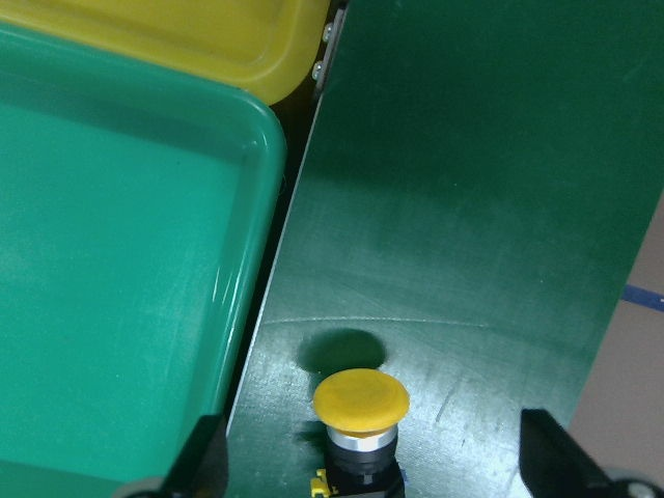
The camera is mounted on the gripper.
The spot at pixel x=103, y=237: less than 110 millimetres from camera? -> no
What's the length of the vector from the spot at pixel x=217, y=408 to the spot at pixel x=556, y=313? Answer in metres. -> 0.173
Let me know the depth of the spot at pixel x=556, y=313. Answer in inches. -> 8.3
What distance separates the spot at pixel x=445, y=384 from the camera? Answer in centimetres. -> 21.5
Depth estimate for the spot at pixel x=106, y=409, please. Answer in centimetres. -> 26.9
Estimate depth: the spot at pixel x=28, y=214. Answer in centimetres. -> 24.1
